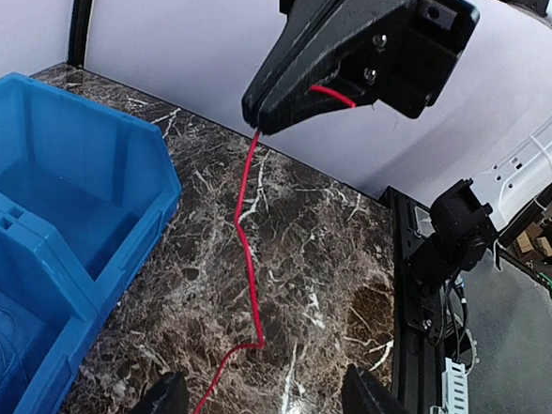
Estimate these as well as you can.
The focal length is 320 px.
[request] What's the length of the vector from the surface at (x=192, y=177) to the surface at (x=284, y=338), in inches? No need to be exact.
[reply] Roughly 9in.
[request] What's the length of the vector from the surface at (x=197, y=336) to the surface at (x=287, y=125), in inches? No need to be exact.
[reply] Roughly 8in.
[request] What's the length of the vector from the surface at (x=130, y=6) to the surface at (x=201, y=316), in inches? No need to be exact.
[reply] Roughly 23in.
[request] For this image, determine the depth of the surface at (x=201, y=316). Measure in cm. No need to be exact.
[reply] 28cm or so.
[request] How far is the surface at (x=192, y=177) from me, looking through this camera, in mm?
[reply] Maybe 408mm.
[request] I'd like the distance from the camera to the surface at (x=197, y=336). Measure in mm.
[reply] About 261mm.
